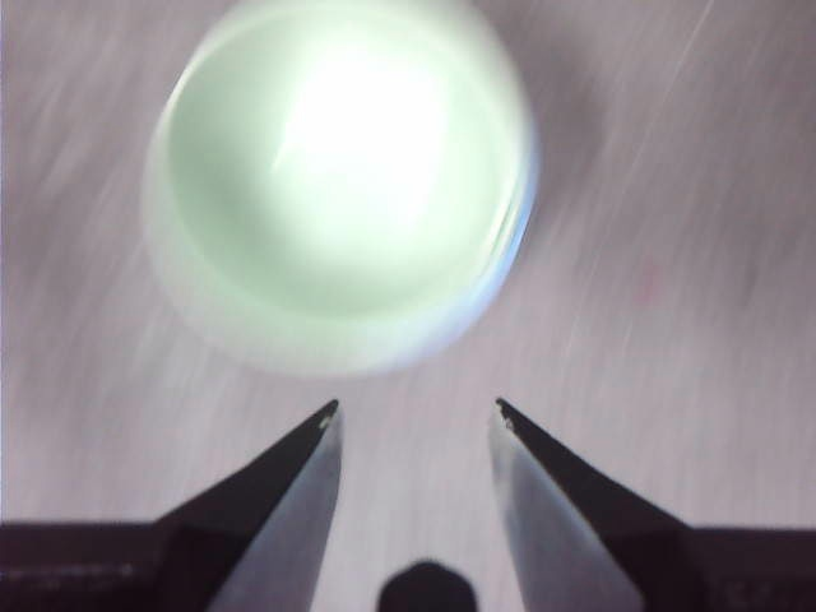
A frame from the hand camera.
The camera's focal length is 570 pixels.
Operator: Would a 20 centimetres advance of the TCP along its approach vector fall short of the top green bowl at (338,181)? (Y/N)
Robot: N
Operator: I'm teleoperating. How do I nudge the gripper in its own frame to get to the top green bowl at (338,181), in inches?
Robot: 1.4 inches to the left, then 1.2 inches up, then 6.0 inches forward
